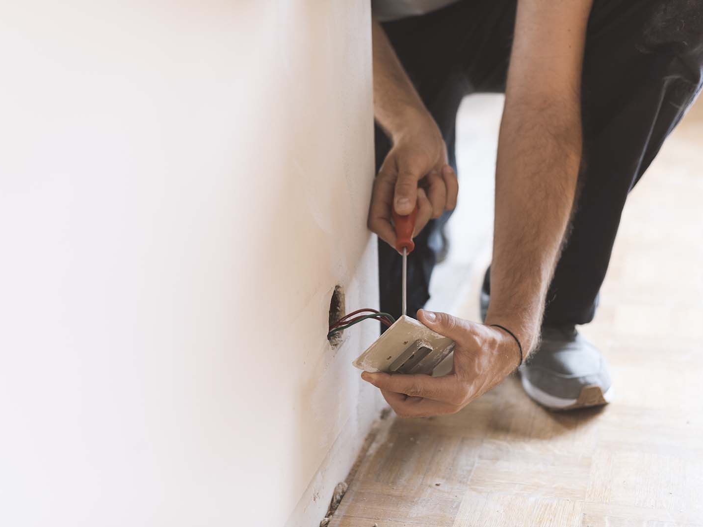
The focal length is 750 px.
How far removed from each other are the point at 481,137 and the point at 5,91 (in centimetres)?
223

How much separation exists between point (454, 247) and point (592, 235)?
61 centimetres

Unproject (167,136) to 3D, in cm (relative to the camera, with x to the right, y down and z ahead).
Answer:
(-12, -9, 50)

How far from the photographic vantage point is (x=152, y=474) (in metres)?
0.52

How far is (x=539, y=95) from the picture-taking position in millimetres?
937

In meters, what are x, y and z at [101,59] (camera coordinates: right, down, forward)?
(-0.14, -0.12, 0.43)

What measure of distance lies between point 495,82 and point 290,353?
742mm

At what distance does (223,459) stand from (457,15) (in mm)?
875

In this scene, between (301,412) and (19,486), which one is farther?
(301,412)

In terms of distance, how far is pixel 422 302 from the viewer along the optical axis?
4.00 feet

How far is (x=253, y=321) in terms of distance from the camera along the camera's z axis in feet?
2.06

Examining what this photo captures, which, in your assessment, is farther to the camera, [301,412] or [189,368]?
[301,412]

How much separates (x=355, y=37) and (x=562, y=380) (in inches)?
21.3

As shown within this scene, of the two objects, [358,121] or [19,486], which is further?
[358,121]

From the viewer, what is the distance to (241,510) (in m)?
0.64

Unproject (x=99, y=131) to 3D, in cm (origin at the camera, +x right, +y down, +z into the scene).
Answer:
(-15, -8, 44)

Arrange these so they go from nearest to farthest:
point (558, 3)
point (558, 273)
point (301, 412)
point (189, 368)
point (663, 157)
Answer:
1. point (189, 368)
2. point (301, 412)
3. point (558, 3)
4. point (558, 273)
5. point (663, 157)

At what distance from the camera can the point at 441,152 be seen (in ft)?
3.20

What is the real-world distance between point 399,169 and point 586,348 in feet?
1.37

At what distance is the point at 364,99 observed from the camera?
872mm

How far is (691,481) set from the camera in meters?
0.87

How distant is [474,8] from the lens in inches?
47.4

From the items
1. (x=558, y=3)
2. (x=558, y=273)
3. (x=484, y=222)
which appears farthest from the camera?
(x=484, y=222)
